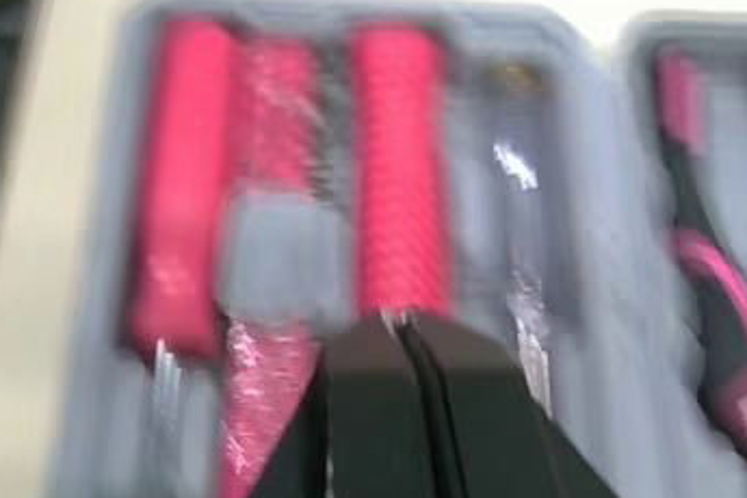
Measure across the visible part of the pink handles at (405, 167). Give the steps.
True size ~ 2.2 cm
Edges: (359, 169), (444, 166)
Size in the image = sqrt((444 - 359)**2 + (169 - 166)**2) = 85 px
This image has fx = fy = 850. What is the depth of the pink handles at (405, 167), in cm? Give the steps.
Distance = focal length * true size / size in the image = 850 * 2.2 / 85 = 22.0 cm
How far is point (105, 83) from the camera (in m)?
0.242
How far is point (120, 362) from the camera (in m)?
0.197
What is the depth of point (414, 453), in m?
0.066
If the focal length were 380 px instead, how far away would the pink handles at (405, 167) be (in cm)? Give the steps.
Distance = focal length * true size / size in the image = 380 * 2.2 / 85 = 9.8 cm
